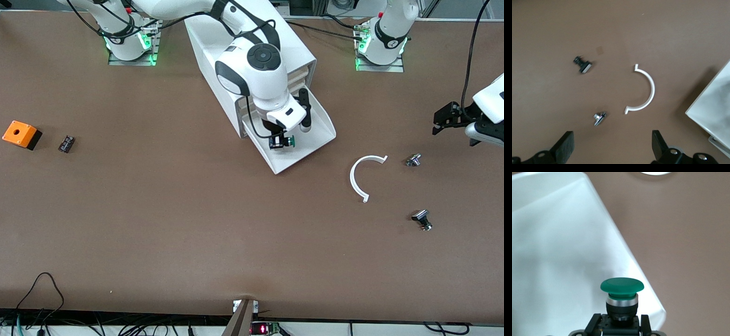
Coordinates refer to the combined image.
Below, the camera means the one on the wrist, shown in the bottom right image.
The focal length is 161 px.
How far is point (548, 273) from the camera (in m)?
0.264
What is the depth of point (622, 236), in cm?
33.2
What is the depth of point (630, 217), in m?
0.336
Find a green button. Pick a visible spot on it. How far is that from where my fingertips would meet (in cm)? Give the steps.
Where the fingertips would meet: pixel (621, 324), depth ≈ 16.4 cm
Green button: pixel (621, 286), depth ≈ 13.8 cm
Ahead = object depth - fingertip depth = 13.8 - 16.4 = -2.6 cm
Right of the fingertips ≈ 0.2 cm
Down from the fingertips ≈ -4.2 cm
Total distance = √(ahead² + right² + down²) = √((-2.6)² + 0.2² + (-4.2)²) = 4.9 cm
